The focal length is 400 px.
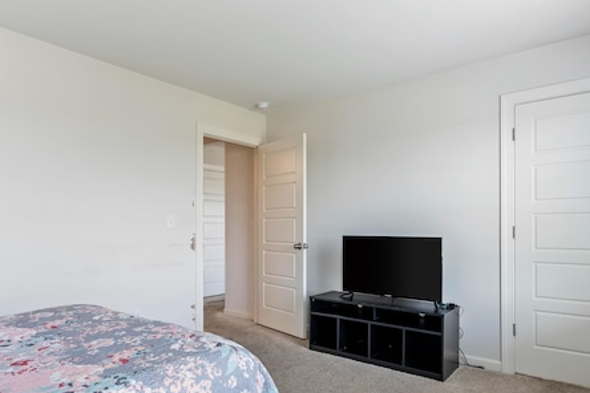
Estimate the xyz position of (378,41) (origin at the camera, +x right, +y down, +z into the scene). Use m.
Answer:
(0.58, -1.08, 2.86)

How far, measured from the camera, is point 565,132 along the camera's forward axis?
9.15ft

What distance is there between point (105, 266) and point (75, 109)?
1.20 meters

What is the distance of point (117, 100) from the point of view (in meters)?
3.28

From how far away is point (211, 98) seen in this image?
4.01 meters

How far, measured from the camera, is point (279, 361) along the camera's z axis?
3157 mm

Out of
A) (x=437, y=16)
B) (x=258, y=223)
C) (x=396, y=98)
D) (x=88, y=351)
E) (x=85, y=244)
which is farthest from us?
(x=258, y=223)

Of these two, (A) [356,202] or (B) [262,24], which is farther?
(A) [356,202]

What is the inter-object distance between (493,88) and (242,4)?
6.53 ft

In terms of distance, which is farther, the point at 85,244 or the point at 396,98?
the point at 396,98

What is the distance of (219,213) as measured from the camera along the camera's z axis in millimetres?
6557

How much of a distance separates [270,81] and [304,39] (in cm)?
84

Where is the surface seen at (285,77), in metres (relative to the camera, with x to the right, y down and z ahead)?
(-0.09, -1.02, 3.52)

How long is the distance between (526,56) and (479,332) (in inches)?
83.7

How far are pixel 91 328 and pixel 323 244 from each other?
260cm

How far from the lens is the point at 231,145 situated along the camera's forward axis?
5116mm

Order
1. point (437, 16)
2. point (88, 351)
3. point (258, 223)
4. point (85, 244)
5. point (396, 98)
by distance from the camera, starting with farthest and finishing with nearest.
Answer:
point (258, 223)
point (396, 98)
point (85, 244)
point (437, 16)
point (88, 351)

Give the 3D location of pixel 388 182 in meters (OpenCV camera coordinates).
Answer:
(0.85, -0.12, 3.60)

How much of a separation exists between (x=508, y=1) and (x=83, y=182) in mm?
3073

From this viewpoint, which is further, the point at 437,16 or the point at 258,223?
the point at 258,223

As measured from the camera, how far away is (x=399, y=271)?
10.5ft

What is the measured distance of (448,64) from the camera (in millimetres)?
3231

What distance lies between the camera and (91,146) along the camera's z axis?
3077 mm
